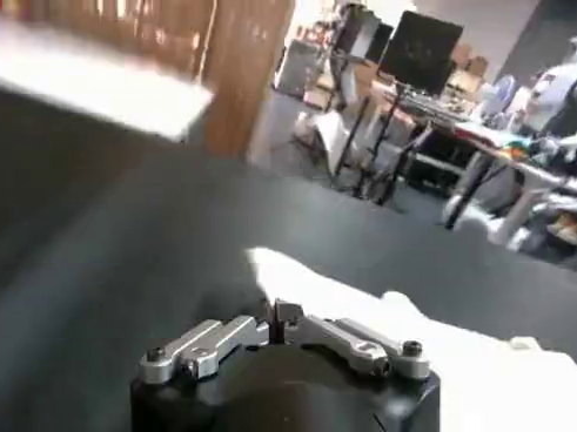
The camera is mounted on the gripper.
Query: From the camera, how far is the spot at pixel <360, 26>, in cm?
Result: It's 288.2 centimeters away.
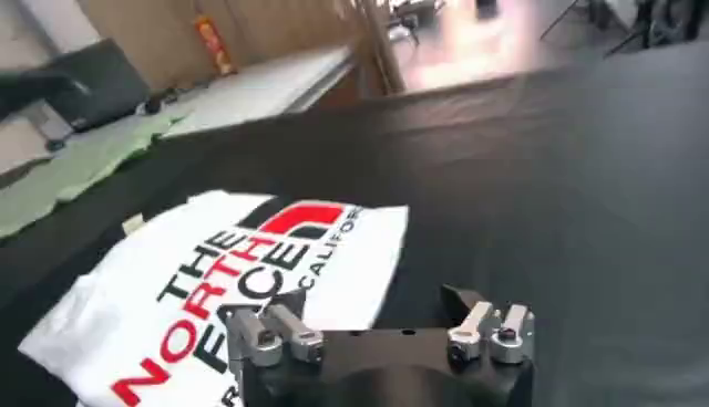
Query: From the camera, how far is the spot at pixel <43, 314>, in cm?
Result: It's 39.1 centimeters away.
